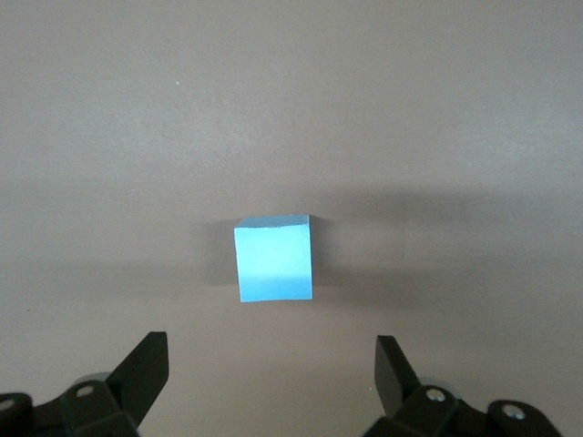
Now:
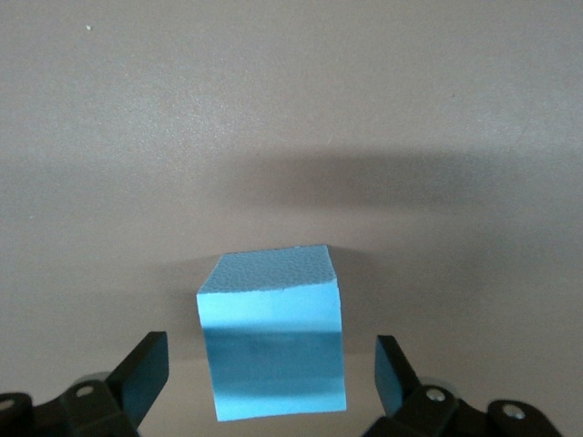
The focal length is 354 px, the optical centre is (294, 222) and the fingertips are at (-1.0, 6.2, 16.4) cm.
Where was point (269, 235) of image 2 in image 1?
[274, 206]
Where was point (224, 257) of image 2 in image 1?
[246, 219]
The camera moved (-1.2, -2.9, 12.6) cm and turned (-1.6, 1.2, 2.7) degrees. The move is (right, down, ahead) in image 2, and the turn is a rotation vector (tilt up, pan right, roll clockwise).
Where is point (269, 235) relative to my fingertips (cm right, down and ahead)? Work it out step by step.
In image 1: (274, 206)
Lens distortion: small
Corrected for the turn = (274, 206) rotated by (1.6, -1.2, -2.7) degrees = (266, 197)
Parallax in y = 197 - 235 = -38 px
Pixels from centre = 197 - 222 = -25 px
Depth = (focal length * move down - pixels from centre * move ahead) / parallax = (354 * (-2.9) - (-25) * 12.6) / (-38) = (-1026.6 - (-315)) / (-38) = -711.6 / (-38) = 18.7 cm
Right of the camera = (x - centre x) * depth / focal length = (269 - 294) * 18.7 / 354 = -1.3 cm
Down from the camera = (y - centre y) * depth / focal length = (235 - 222) * 18.7 / 354 = 0.7 cm
Offset = (right, down, depth) - fingertips = (-1.3, 0.7, 18.7) - (-1.0, 6.2, 16.4) = (-0.3, -5.5, 2.3) cm
Between the fingers? no
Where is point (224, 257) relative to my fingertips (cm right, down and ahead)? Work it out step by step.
In image 1: (246, 219)
Lens distortion: small
Corrected for the turn = (246, 219) rotated by (1.6, -1.2, -2.7) degrees = (238, 212)
Parallax in y = 212 - 257 = -45 px
Pixels from centre = 212 - 222 = -10 px
Depth = (focal length * move down - pixels from centre * move ahead) / parallax = (354 * (-2.9) - (-10) * 12.6) / (-45) = (-1026.6 - (-126)) / (-45) = -900.6 / (-45) = 20.0 cm
Right of the camera = (x - centre x) * depth / focal length = (224 - 294) * 20.0 / 354 = -4.0 cm
Down from the camera = (y - centre y) * depth / focal length = (257 - 222) * 20.0 / 354 = 2.0 cm
Offset = (right, down, depth) - fingertips = (-4.0, 2.0, 20.0) - (-1.0, 6.2, 16.4) = (-3.0, -4.2, 3.6) cm
Between the fingers? no
